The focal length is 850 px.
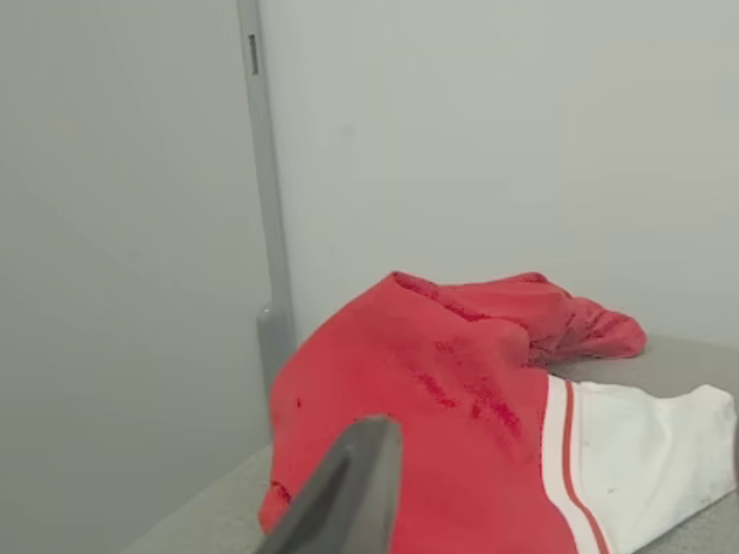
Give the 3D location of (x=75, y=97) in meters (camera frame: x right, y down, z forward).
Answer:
(-0.229, -0.140, 0.777)

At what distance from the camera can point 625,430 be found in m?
0.391

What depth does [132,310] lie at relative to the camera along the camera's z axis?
0.853 m

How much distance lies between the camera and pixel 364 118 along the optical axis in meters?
0.891

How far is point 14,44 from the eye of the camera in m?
0.733

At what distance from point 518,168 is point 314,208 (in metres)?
0.253

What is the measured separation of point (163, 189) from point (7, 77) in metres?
0.165

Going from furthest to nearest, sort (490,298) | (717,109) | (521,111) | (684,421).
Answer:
(521,111), (717,109), (490,298), (684,421)

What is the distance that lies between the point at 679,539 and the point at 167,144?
2.134 ft

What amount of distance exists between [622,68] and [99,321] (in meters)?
0.508

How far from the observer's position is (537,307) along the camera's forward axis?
1.514ft

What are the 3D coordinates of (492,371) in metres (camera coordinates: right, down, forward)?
(0.056, 0.044, 0.393)

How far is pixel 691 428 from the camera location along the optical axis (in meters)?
0.378

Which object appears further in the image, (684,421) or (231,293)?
(231,293)

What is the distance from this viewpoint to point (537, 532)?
1.061 ft

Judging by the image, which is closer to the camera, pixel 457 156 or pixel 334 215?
pixel 457 156

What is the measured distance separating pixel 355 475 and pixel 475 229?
0.771 m

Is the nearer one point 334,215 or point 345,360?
point 345,360

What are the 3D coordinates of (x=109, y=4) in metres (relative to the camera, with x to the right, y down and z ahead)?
(-0.204, -0.220, 0.791)

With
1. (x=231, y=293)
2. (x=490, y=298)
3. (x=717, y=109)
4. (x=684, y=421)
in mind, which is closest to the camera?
(x=684, y=421)

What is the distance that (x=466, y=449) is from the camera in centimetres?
36.4

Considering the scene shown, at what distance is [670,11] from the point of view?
681mm

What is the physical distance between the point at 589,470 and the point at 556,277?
0.452 metres
